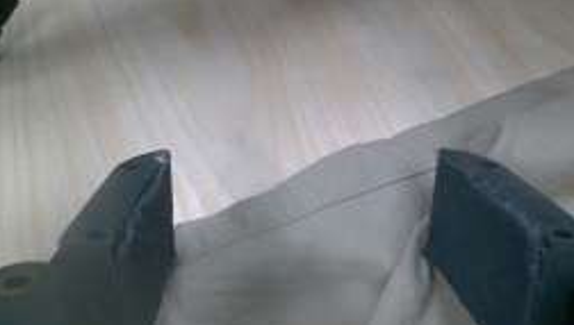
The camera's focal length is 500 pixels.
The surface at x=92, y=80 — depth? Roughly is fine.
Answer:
15 centimetres
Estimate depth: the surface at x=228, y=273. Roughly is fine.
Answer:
10 centimetres
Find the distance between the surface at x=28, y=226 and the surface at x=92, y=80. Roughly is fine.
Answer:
5 centimetres
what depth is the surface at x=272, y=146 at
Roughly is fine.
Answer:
13 centimetres
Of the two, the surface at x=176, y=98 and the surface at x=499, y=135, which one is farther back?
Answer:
the surface at x=176, y=98
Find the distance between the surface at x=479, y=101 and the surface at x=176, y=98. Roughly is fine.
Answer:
8 centimetres
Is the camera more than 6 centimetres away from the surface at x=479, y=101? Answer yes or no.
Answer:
yes
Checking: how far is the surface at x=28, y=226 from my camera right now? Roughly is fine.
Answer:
13 centimetres
